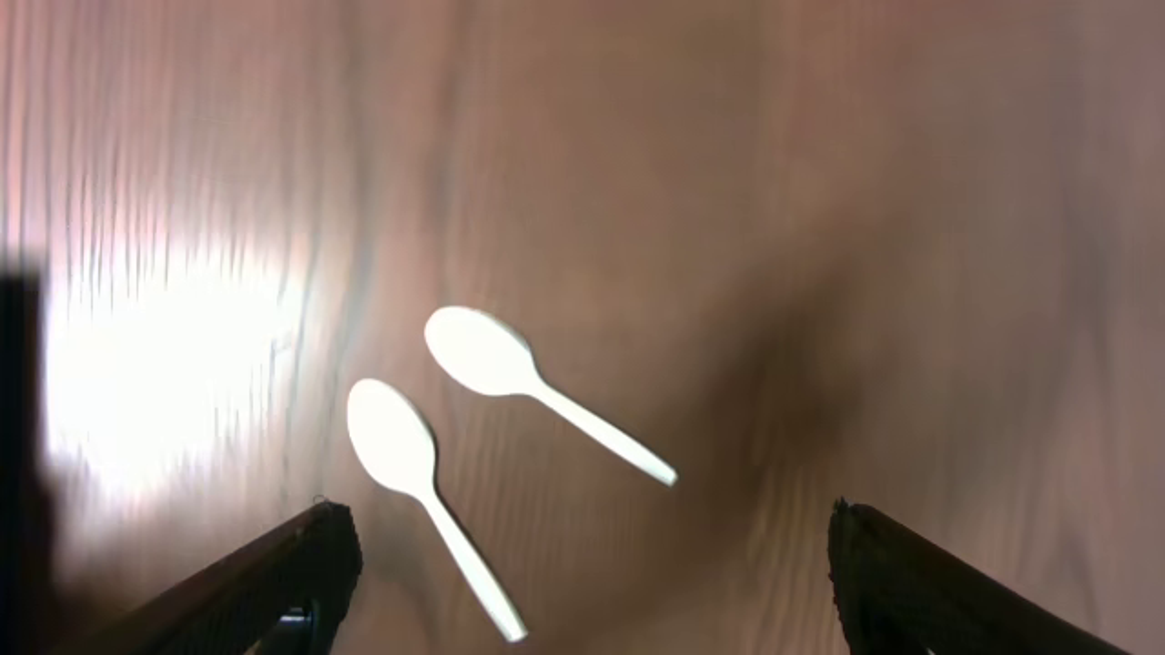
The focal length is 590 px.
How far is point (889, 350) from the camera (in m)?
0.387
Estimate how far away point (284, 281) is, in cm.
30.7
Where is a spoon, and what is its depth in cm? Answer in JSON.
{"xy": [479, 348], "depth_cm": 32.7}
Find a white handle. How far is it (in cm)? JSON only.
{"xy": [605, 433], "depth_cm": 34.6}
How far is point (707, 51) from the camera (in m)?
0.353
